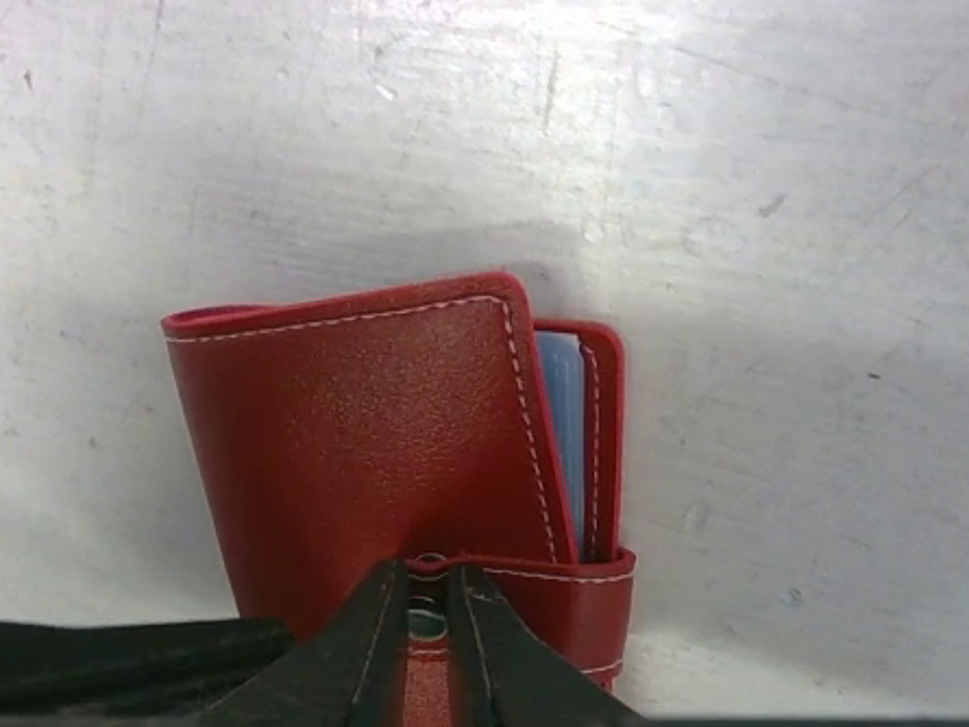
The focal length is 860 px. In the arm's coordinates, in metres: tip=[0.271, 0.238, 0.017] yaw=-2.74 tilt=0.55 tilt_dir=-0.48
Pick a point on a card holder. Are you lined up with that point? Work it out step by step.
Card holder: pixel (369, 427)
Going straight down, the gripper lands at: (427, 581)
Gap right in the image: about -0.010 m
Gap up in the image: about 0.027 m
Image right, in the arm's axes = (cos(yaw), sin(yaw)) = (cos(-2.74), sin(-2.74)) = (-0.920, -0.391)
Image up, in the arm's axes = (-sin(yaw), cos(yaw)) = (0.391, -0.920)
Move = gap right * image right + gap up * image up = -0.010 * (-0.920, -0.391) + 0.027 * (0.391, -0.920) = (0.020, -0.021) m
New position = tip + move = (0.271, 0.238) + (0.020, -0.021) = (0.291, 0.217) m
Length of the move = sqrt(0.020^2 + (-0.021)^2) = 0.029 m
Lined up (within 0.02 m)? 0.029 >= 0.02, so no
